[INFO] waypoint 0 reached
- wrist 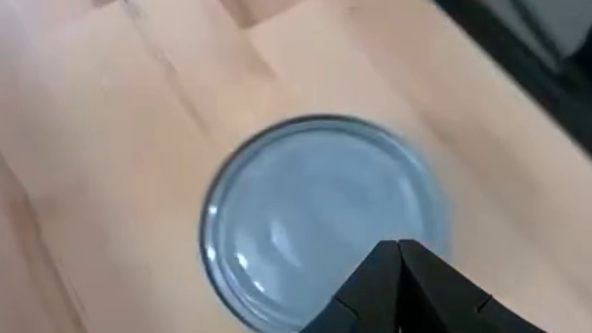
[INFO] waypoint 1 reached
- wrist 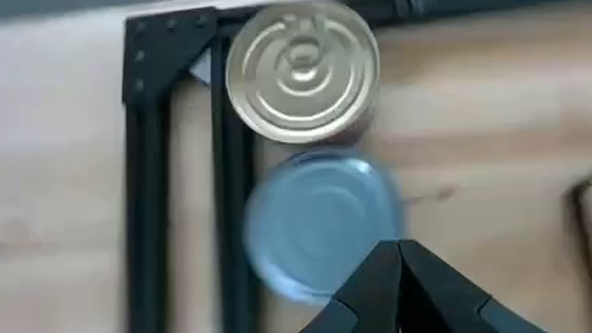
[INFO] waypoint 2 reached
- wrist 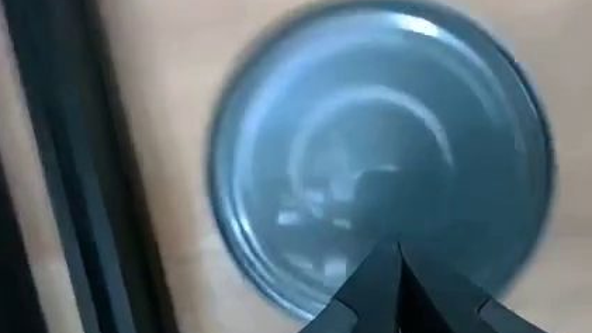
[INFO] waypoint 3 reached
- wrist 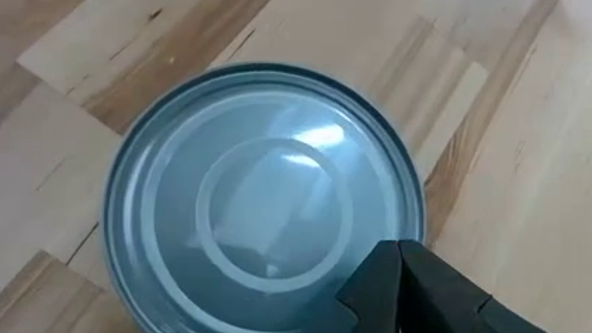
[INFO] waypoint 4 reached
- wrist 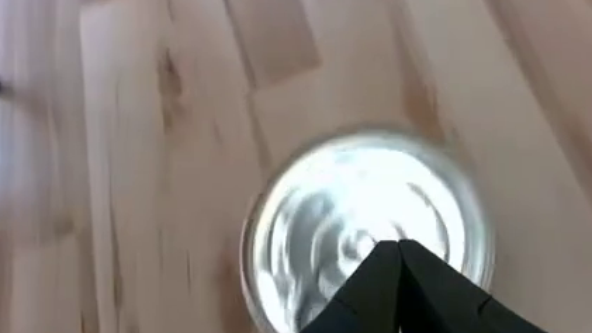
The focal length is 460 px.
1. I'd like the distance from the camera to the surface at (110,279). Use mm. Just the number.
224
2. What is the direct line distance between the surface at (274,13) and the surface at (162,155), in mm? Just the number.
98
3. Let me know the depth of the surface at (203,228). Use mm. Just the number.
220
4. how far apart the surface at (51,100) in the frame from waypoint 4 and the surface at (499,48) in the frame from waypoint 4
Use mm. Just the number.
246
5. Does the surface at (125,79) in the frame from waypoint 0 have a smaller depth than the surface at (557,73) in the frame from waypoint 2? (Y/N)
N
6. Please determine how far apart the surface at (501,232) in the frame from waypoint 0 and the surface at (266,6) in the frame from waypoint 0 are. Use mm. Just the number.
165
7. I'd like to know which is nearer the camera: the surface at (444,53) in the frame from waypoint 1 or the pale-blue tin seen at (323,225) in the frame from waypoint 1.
pale-blue tin seen at (323,225) in the frame from waypoint 1
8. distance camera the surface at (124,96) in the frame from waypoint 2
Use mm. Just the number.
166
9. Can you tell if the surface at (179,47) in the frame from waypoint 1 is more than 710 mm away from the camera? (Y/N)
N
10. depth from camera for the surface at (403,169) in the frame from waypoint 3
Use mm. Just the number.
121
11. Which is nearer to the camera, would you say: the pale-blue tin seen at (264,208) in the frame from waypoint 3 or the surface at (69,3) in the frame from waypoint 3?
pale-blue tin seen at (264,208) in the frame from waypoint 3
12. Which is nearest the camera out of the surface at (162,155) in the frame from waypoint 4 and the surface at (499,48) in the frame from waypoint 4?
surface at (499,48) in the frame from waypoint 4
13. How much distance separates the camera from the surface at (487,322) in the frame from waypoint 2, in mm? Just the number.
62
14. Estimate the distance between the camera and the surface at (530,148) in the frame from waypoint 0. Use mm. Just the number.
196
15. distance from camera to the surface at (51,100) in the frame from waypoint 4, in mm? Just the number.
281
